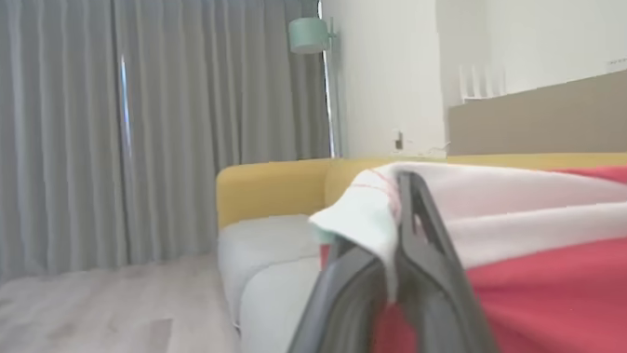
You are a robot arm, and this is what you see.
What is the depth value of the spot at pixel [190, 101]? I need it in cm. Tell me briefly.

About 358 cm.

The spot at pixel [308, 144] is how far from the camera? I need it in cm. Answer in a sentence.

The spot at pixel [308, 144] sits about 380 cm away.

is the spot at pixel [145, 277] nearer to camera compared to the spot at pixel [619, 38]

No

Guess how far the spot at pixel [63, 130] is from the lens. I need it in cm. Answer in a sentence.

It's about 342 cm away.

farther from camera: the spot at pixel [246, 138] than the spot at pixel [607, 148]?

Yes

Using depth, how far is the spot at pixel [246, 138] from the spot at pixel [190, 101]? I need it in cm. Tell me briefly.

approx 49 cm

